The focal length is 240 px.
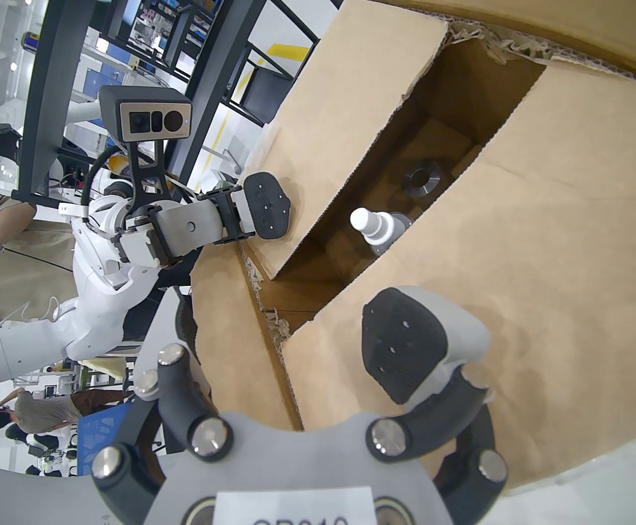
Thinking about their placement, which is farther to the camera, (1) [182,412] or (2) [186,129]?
(2) [186,129]

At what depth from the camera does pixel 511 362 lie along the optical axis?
8.6 centimetres

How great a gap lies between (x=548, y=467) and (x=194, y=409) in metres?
0.119

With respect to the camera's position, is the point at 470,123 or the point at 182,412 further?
the point at 470,123

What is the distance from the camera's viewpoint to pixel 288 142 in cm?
22.0

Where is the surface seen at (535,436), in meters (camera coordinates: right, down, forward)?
(0.081, 0.060, 0.077)

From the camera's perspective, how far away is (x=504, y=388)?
8.6 centimetres

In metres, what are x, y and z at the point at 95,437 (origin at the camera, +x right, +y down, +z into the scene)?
(-0.996, 0.805, 1.051)

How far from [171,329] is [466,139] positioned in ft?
0.991

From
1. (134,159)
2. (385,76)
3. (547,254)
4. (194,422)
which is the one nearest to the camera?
(194,422)

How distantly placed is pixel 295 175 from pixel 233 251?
10.3 centimetres

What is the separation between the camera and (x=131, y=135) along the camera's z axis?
185 millimetres

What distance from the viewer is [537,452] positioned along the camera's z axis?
76mm

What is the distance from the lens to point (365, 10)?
16.2cm

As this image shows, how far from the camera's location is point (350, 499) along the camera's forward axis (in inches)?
1.89

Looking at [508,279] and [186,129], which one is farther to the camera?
[186,129]

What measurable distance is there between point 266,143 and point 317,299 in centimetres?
17.7

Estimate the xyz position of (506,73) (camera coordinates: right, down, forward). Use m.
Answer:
(0.107, -0.104, 0.114)

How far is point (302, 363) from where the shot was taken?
169mm

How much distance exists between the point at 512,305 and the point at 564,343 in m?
0.020

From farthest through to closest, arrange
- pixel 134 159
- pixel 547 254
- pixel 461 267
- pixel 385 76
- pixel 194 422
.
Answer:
pixel 134 159, pixel 385 76, pixel 461 267, pixel 547 254, pixel 194 422

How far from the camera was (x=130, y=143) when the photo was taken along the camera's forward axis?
189mm

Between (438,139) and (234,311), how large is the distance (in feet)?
0.952
